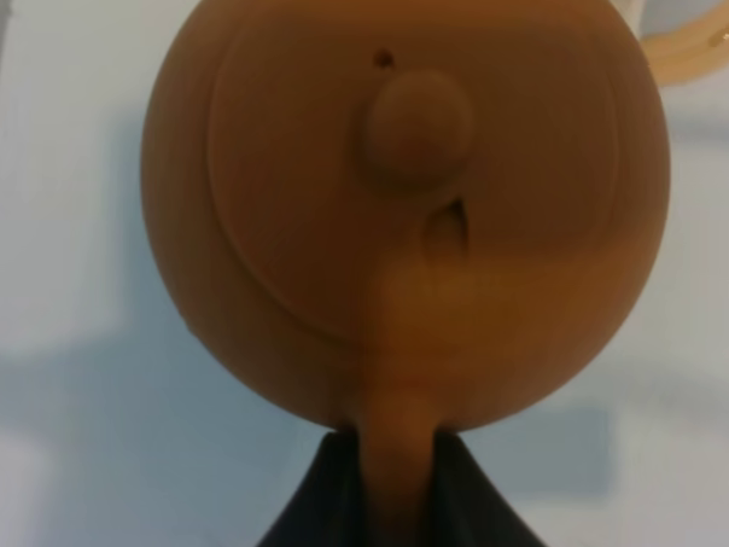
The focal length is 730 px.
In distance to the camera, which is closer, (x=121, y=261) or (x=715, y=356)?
(x=715, y=356)

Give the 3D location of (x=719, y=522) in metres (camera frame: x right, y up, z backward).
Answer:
(0.090, -0.063, -0.187)

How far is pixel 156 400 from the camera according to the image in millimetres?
237

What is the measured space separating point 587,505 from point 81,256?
17.3 cm

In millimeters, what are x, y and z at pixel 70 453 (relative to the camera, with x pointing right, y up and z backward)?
(-98, -60, -247)

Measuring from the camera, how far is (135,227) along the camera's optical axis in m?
0.238

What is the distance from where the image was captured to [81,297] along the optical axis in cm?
24.5

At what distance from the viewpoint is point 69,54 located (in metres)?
0.240

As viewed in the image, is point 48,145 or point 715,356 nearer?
point 715,356

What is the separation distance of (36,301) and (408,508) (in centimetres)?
19.5

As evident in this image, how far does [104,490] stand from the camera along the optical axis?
24.4cm

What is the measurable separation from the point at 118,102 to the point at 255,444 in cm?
11.7

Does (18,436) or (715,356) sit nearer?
(715,356)

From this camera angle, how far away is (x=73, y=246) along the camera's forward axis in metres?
0.244

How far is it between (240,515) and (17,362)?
9.4 centimetres

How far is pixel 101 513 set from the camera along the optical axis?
244 millimetres

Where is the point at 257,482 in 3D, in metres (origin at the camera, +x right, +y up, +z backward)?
(-0.033, -0.064, -0.226)

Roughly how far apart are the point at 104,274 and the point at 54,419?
53 millimetres

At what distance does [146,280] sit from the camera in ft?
0.781

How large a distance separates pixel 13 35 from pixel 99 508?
0.517 ft

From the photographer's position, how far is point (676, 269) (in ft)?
0.624
